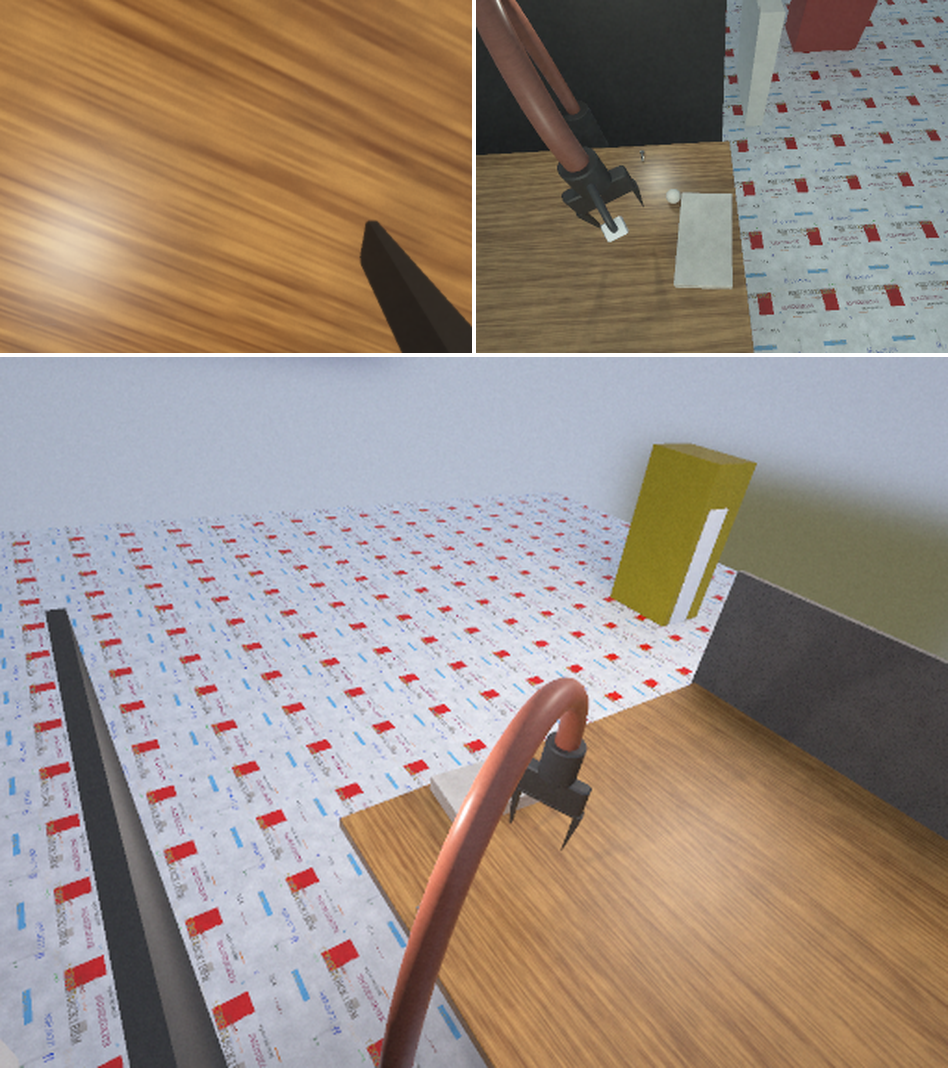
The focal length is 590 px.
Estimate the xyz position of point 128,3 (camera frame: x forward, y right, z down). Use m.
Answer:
(0.206, -0.038, -0.062)

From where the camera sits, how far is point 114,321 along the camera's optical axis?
0.897ft

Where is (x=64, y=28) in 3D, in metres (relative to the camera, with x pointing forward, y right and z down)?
(0.208, -0.062, -0.054)

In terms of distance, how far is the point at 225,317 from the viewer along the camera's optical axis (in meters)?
0.276

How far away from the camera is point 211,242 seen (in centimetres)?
25.6

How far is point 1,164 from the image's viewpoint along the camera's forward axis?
0.758 feet

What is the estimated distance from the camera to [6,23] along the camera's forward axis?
20.5cm

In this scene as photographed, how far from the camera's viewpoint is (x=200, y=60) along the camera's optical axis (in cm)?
21.8

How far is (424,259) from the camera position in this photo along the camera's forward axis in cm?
26.8

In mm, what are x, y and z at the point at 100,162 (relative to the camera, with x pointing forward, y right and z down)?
(234, -55, -5)

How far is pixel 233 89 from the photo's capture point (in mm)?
224

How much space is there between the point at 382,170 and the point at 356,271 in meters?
0.051

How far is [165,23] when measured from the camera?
0.210 metres
